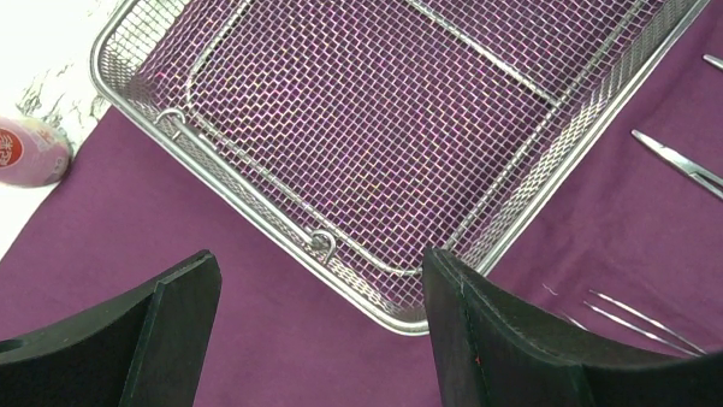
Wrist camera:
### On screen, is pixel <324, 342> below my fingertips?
Yes.

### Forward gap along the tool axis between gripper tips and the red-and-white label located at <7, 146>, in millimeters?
I'd say 128 mm.

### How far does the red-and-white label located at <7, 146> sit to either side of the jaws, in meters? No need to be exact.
0.19 m left.

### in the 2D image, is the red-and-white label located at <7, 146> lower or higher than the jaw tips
In the 2D image, the red-and-white label located at <7, 146> appears higher than the jaw tips.

